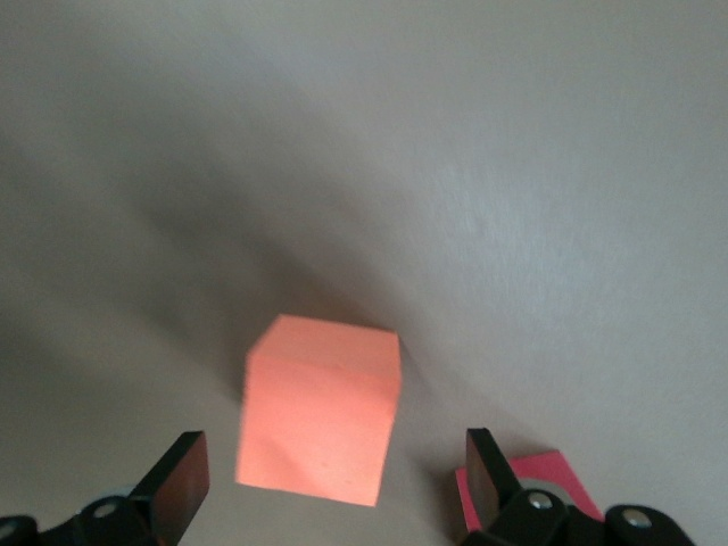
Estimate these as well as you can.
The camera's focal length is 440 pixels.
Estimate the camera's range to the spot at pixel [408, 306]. It's 22 cm away.
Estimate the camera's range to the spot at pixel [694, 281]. It's 22 cm away.
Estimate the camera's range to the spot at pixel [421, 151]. It's 21 cm away.
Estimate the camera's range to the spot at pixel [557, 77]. It's 20 cm away.
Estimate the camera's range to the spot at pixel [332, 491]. It's 18 cm away.
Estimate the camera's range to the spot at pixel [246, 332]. It's 23 cm away.
